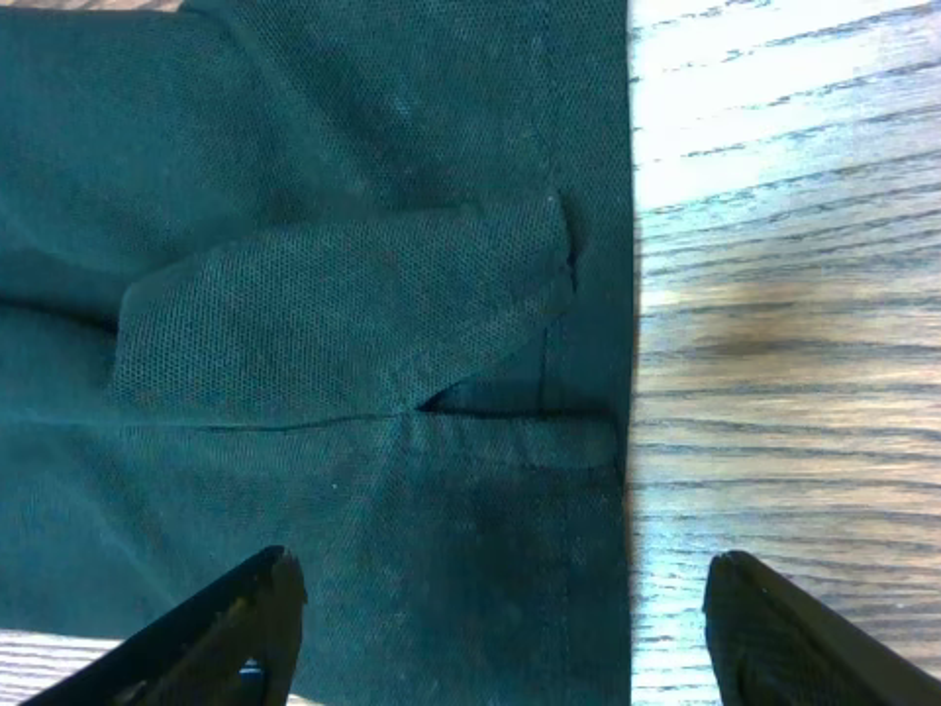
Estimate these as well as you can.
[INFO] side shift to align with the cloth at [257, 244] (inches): 2.3 to the left
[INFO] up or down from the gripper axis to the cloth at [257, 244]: up
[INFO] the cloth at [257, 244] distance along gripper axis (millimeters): 76
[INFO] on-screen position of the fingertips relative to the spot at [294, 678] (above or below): above
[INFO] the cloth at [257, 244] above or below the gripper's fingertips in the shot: above
